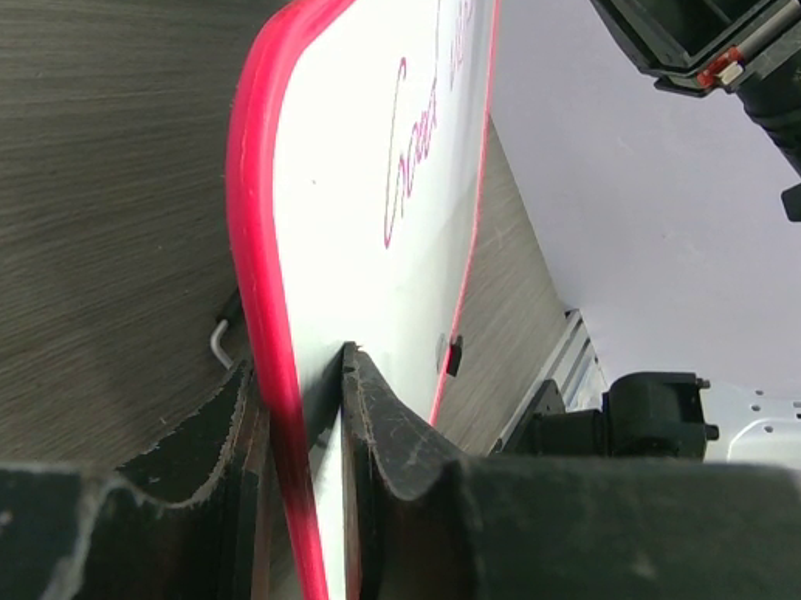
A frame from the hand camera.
(1) How far must the end effector move forward until its tips are level with the whiteboard at (358, 121)?
Solution: About 3.1 cm.
(2) Left of the end effector or right of it, where's the whiteboard at (358, 121)?
Solution: The answer is right.
